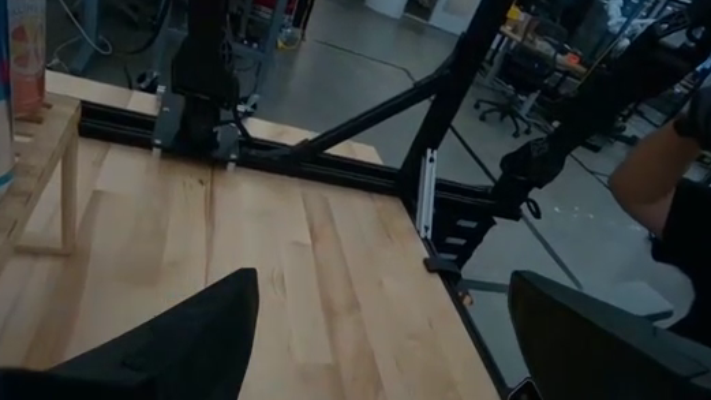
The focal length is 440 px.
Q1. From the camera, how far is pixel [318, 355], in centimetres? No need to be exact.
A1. roughly 46 centimetres

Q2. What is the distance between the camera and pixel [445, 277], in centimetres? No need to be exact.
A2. roughly 66 centimetres

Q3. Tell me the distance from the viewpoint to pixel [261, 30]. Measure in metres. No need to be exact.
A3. roughly 3.63 metres

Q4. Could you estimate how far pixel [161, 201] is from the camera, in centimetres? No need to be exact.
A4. roughly 57 centimetres

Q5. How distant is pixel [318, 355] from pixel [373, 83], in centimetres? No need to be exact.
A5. roughly 411 centimetres

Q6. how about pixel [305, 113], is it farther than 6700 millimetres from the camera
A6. no

